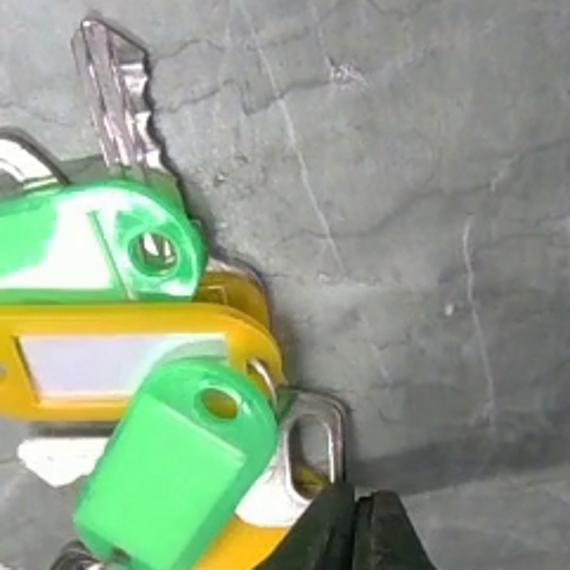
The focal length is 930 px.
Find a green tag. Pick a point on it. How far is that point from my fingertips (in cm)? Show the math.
Where the fingertips would meet: at (376, 498), depth ≈ 14.9 cm
Green tag: at (192, 445), depth ≈ 14.0 cm
Ahead = object depth − fingertip depth = 14.0 − 14.9 = -0.9 cm
Right of the fingertips ≈ -2.8 cm
Down from the fingertips ≈ -0.9 cm
Straight-line distance = √(ahead² + right² + down²) = √((-0.9)² + (-2.8)² + (-0.9)²) = 3.1 cm
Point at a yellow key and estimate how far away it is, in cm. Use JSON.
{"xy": [60, 363], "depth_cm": 13.4}
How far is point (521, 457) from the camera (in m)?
0.153
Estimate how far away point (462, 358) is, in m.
0.142
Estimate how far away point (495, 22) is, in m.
0.113
